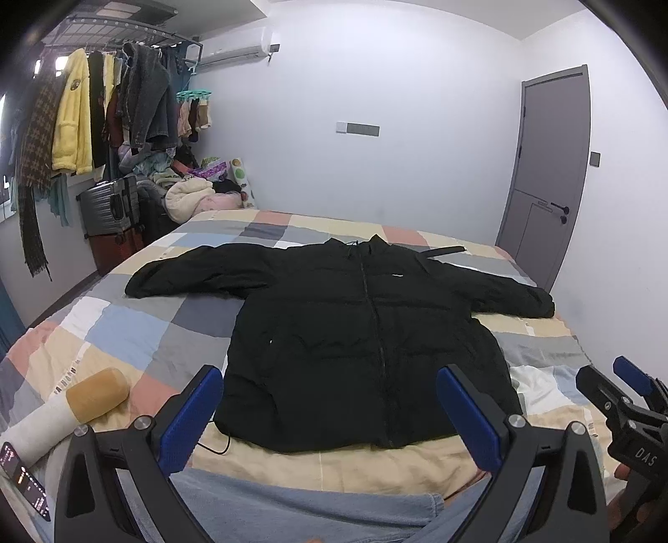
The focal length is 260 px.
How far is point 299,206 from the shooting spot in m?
2.17

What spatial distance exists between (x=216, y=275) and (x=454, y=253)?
0.95m

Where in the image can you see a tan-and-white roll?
(98, 388)

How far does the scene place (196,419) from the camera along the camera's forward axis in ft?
0.27

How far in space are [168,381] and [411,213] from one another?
2.11 metres

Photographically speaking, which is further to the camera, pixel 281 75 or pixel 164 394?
pixel 281 75

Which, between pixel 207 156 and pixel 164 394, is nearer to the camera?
pixel 164 394

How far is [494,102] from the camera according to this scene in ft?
4.50

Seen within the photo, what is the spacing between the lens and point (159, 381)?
394 millimetres

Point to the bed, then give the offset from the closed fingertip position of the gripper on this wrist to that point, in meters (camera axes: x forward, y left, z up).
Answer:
[137, 333], offset (0.355, 0.467, -0.066)

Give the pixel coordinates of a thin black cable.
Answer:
(220, 453)

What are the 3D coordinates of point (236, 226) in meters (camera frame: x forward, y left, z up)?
(1.107, 0.441, 0.304)

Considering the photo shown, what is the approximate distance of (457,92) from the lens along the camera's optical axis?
1.42 metres

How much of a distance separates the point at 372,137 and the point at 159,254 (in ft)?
5.74

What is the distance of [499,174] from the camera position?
5.555 feet

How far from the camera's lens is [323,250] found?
0.82 metres

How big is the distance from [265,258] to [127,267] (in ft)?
1.89

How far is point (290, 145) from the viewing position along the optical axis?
1.89 metres

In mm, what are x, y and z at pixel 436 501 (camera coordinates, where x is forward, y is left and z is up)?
(250, -149, -298)

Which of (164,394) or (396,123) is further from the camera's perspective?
(396,123)
